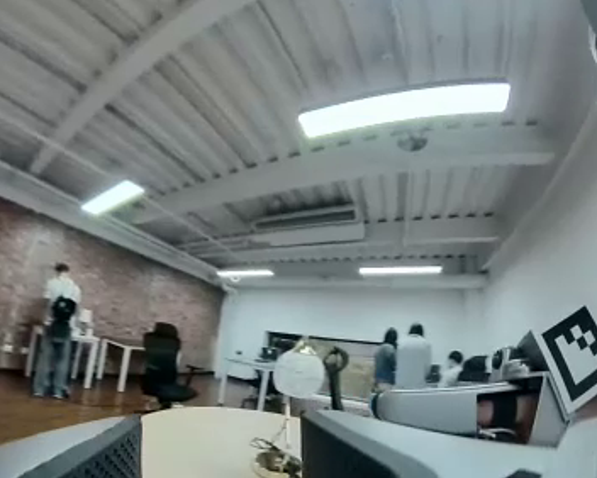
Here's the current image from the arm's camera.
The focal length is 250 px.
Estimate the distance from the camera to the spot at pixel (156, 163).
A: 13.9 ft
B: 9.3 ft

B: 9.3 ft

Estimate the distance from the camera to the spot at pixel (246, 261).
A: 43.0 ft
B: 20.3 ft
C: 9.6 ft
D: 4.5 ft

B: 20.3 ft

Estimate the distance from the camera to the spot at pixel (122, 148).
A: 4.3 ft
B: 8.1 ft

B: 8.1 ft

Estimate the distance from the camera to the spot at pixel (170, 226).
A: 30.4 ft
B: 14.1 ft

B: 14.1 ft

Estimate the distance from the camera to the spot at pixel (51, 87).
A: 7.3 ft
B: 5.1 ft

B: 5.1 ft

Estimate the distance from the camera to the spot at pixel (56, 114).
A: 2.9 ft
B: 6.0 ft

B: 6.0 ft

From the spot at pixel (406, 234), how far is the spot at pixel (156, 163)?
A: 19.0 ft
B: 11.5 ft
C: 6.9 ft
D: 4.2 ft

B: 11.5 ft

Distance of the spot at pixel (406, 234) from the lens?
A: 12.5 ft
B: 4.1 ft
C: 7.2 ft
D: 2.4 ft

A: 12.5 ft

